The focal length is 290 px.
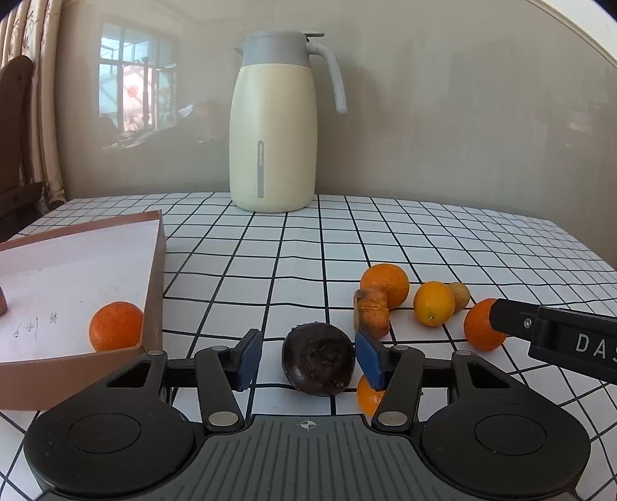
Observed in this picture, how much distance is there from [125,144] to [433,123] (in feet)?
2.028

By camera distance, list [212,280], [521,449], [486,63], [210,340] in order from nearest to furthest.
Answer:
1. [521,449]
2. [210,340]
3. [212,280]
4. [486,63]

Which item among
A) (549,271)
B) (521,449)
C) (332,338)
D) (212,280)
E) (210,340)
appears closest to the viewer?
(521,449)

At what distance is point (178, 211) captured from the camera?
0.411 meters

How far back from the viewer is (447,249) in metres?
0.335

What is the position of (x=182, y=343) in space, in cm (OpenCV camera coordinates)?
(-8.8, 5.4, 18.4)

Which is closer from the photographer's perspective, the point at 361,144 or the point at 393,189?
the point at 361,144

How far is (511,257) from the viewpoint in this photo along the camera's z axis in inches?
12.91

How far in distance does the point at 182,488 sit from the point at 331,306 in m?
0.199

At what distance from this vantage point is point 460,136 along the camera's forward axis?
1.519 ft

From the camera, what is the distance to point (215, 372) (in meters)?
0.082

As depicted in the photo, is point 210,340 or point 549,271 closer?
point 210,340

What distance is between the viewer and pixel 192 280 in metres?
0.253

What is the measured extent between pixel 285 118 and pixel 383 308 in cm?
28.9

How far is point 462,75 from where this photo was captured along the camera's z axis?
1.324 ft

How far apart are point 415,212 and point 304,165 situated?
0.199 meters

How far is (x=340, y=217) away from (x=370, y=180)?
15.7 centimetres

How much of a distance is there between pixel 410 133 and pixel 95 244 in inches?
20.71

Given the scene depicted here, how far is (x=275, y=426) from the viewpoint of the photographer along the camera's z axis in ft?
0.192

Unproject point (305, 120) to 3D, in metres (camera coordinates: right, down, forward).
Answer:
(-0.004, -0.203, 0.366)

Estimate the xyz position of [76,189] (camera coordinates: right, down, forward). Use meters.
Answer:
(-0.567, -0.189, 0.516)

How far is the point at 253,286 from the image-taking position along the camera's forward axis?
0.826ft

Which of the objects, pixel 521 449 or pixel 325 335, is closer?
pixel 521 449
